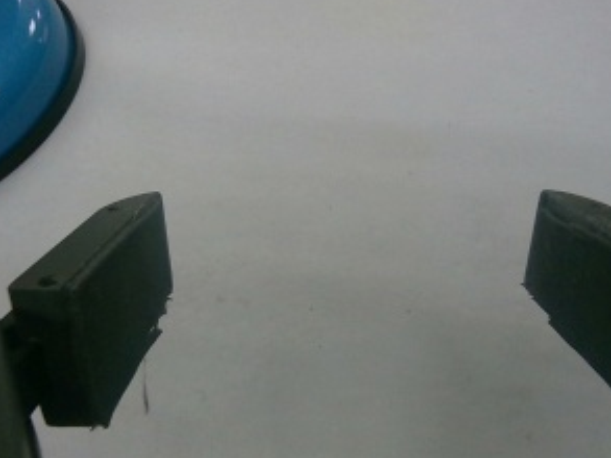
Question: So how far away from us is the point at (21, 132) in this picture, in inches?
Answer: 6.6 inches

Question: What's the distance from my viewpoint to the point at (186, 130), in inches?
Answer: 6.8 inches

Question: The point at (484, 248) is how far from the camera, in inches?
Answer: 5.4 inches

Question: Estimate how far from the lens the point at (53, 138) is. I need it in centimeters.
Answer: 17.6 centimeters

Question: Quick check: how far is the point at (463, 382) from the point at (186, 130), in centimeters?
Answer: 12.8 centimeters

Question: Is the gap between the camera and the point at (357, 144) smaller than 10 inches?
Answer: yes

